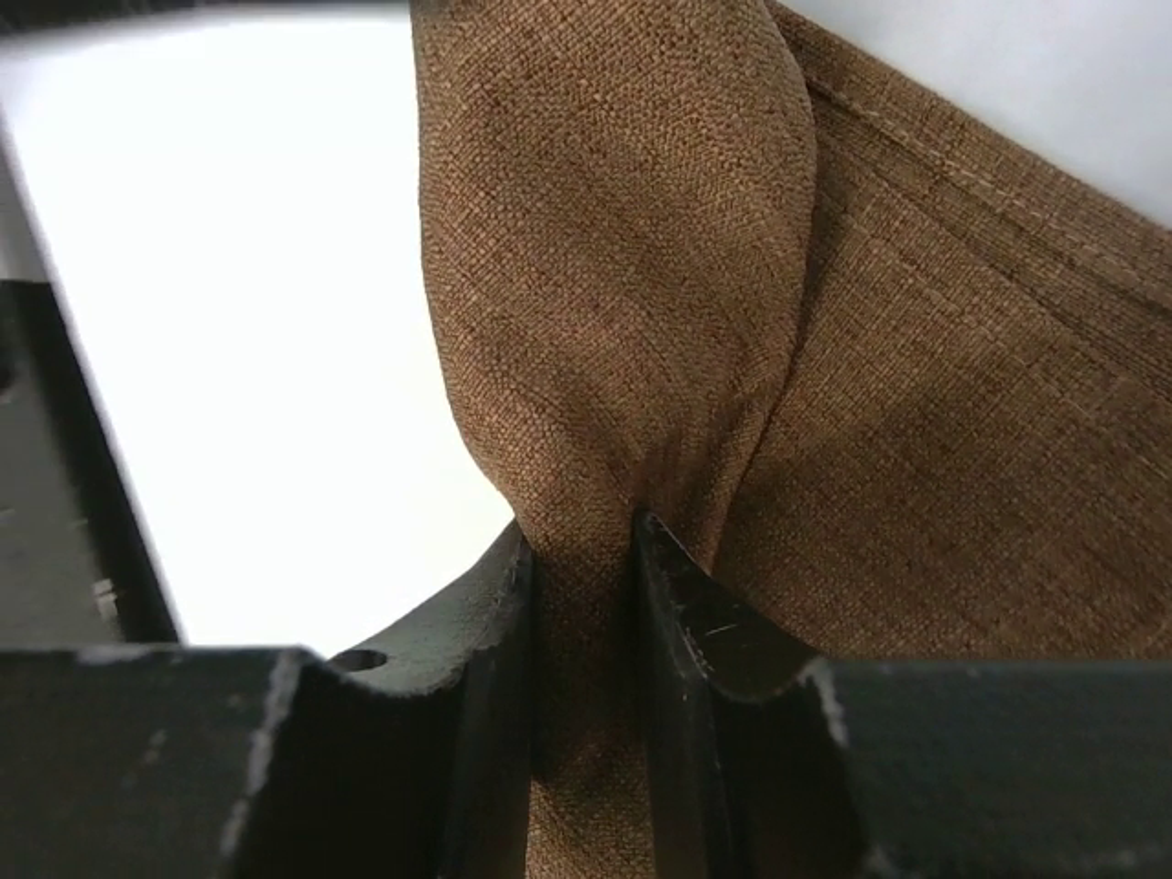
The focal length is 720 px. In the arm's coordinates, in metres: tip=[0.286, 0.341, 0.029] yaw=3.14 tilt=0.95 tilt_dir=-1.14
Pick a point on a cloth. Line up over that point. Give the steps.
Cloth: pixel (755, 293)
Spot straight below the gripper: (616, 517)
Gap right in the picture ~ 0.038 m
Gap up in the picture ~ 0.043 m
Picture right, in the arm's axes = (cos(yaw), sin(yaw)) = (cos(3.14), sin(3.14)) = (-1.000, 0.002)
Picture up, in the arm's axes = (-sin(yaw), cos(yaw)) = (-0.002, -1.000)
Move = gap right * picture right + gap up * picture up = 0.038 * (-1.000, 0.002) + 0.043 * (-0.002, -1.000) = (-0.038, -0.043) m
Target = tip + move = (0.286, 0.341) + (-0.038, -0.043) = (0.248, 0.298) m
Length of the move = sqrt((-0.038)**2 + (-0.043)**2) = 0.057 m
Lined up before moving (within 0.02 m)? 0.057 >= 0.02, so no
